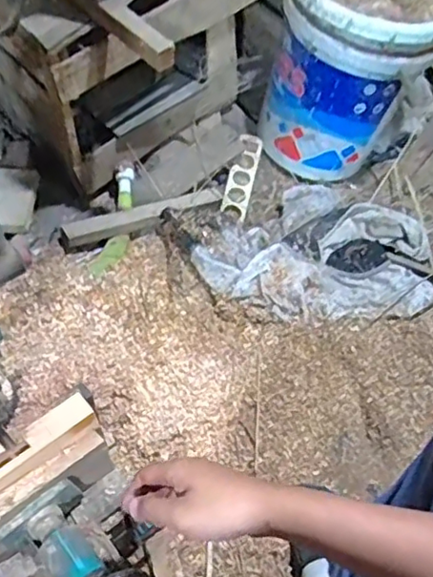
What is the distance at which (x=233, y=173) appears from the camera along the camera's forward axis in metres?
1.314

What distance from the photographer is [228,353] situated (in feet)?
3.409

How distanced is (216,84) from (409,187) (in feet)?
1.503

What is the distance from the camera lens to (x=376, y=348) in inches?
43.07

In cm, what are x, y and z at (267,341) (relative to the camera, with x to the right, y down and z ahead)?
(9.1, 9.7, 106.7)

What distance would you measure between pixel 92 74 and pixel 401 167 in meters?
0.688

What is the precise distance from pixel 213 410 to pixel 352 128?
64.0cm

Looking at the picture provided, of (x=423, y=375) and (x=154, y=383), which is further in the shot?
(x=423, y=375)

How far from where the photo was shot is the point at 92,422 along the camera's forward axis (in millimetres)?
696

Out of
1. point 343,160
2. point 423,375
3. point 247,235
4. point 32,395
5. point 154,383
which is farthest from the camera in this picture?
point 343,160

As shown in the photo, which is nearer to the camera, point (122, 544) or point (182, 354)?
point (122, 544)

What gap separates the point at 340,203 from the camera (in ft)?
4.058

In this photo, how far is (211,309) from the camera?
1.083 m

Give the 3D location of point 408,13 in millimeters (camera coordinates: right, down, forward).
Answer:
(334, -473, 1139)

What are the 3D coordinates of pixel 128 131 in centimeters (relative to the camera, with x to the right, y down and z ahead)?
(-17.9, -31.0, 124.3)

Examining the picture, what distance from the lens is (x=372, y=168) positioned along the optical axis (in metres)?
1.420

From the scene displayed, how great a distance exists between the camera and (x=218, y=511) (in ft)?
1.576

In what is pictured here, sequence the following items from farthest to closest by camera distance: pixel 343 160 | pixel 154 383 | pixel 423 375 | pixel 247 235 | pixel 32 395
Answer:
pixel 343 160
pixel 247 235
pixel 423 375
pixel 154 383
pixel 32 395

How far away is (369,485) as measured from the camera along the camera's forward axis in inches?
38.51

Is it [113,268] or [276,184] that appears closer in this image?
[113,268]

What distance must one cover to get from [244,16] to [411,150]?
491 millimetres

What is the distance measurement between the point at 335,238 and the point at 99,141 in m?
0.531

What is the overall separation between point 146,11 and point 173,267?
16.74 inches
